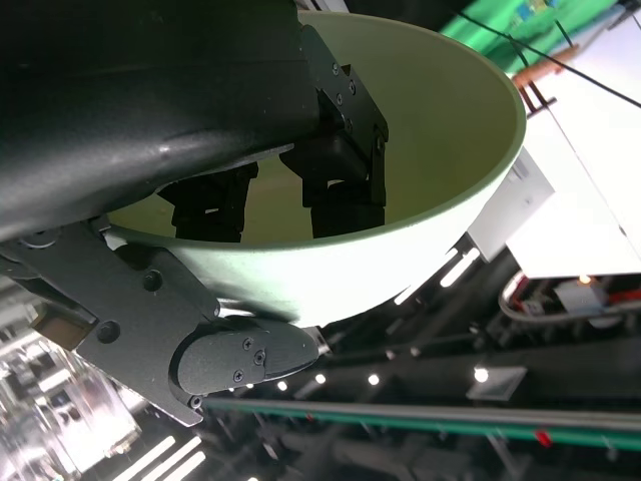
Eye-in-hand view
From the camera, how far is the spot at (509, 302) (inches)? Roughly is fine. 181 inches
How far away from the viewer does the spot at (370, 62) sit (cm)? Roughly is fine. 22 centimetres
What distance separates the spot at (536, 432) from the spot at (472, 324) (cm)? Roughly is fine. 184 centimetres
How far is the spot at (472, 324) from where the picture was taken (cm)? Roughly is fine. 471 centimetres
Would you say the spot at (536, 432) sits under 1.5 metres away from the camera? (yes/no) no
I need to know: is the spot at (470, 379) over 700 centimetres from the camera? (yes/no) no
